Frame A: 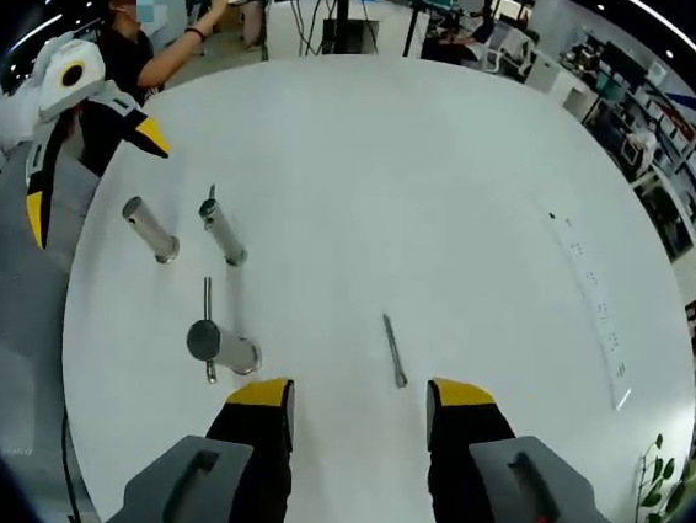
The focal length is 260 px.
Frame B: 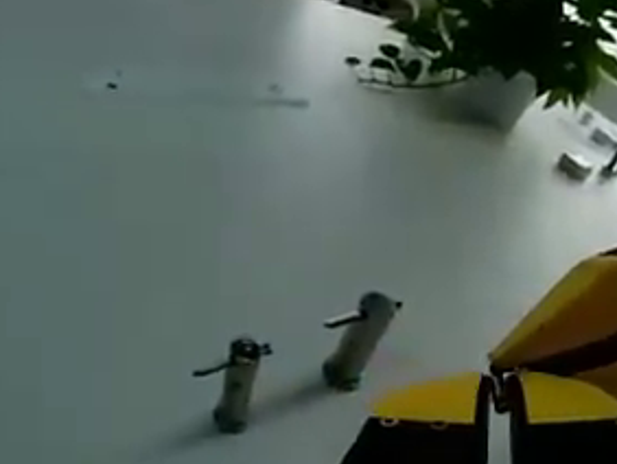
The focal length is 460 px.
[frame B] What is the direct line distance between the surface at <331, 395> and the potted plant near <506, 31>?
70 centimetres
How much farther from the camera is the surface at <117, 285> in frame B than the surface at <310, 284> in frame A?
9 centimetres
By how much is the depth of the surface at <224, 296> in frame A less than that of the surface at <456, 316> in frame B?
18 centimetres
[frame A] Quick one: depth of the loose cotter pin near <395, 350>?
17 centimetres
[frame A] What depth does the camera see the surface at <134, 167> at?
24 centimetres
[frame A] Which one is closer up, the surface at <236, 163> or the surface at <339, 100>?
The surface at <236, 163>
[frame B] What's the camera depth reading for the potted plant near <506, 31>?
69 centimetres
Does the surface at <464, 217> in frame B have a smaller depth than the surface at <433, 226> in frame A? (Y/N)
N
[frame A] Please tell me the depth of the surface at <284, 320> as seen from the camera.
17 centimetres
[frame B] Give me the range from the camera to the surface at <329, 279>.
35 centimetres
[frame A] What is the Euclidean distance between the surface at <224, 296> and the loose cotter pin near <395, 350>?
13 centimetres
